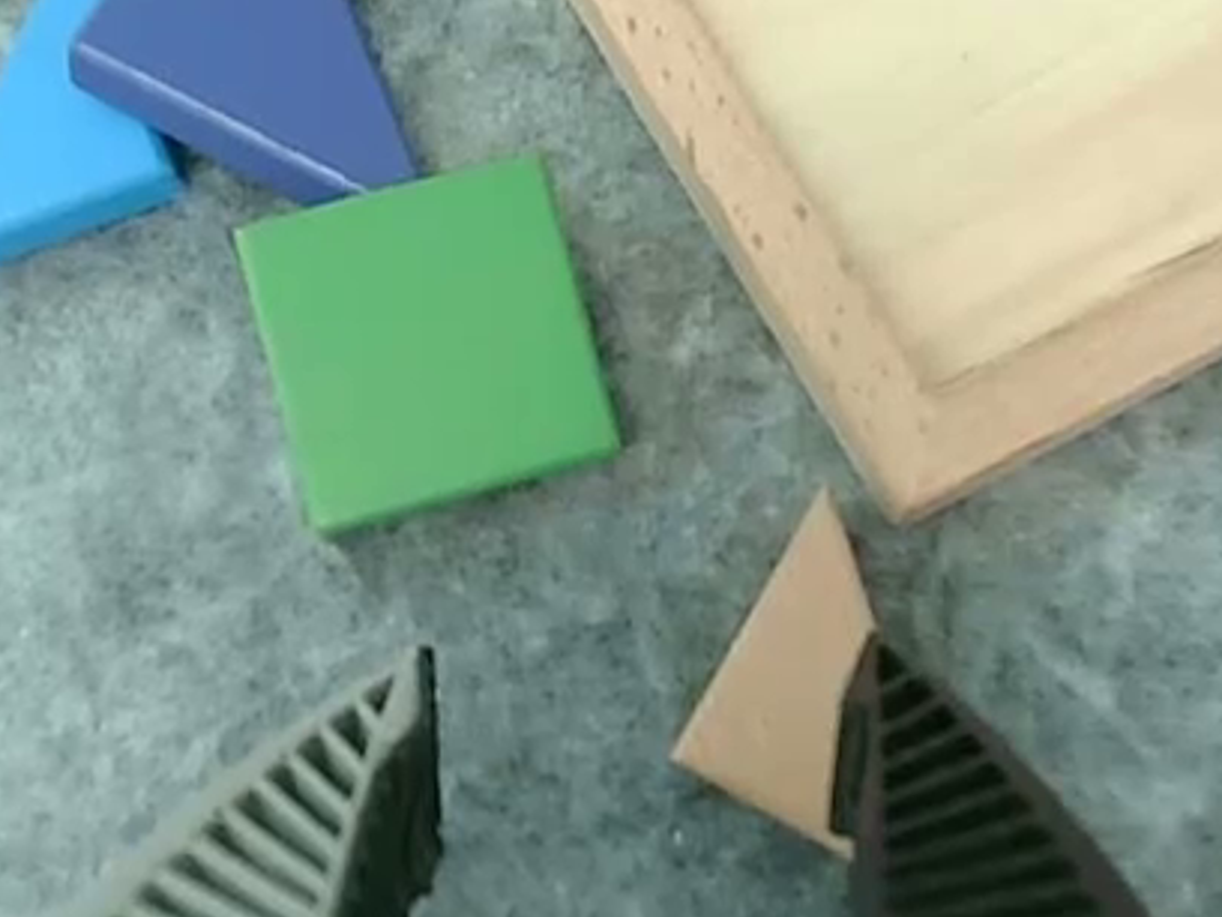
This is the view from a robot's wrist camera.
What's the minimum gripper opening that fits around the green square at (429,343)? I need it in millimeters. about 30 millimeters
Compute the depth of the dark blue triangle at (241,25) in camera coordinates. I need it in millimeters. about 145 millimeters
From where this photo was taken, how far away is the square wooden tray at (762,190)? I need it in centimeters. about 14.3 centimeters
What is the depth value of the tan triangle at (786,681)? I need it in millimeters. about 134 millimeters
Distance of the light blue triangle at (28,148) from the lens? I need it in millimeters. about 148 millimeters
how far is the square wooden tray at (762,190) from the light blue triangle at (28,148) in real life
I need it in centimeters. about 7.9 centimeters
